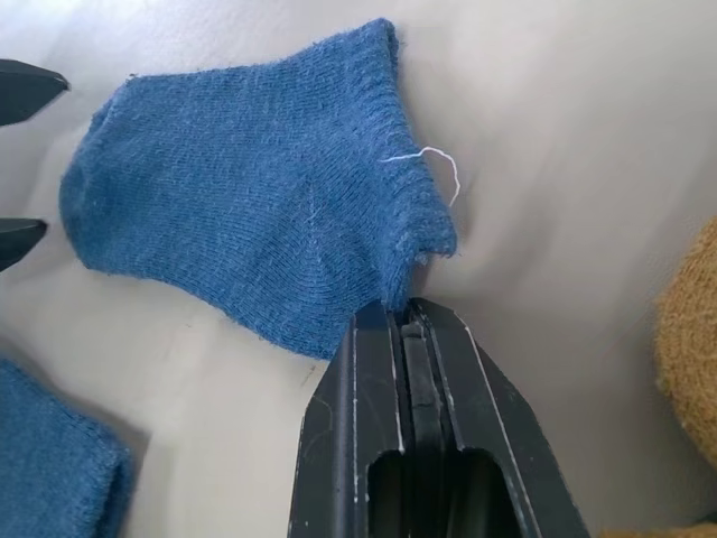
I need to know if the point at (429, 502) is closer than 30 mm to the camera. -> No
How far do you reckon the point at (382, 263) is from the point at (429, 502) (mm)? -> 47 mm
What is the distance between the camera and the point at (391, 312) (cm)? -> 8.7 cm
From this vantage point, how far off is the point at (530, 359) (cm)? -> 9.2 cm
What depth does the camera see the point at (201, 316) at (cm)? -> 13.1 cm
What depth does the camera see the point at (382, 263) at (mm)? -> 94 mm
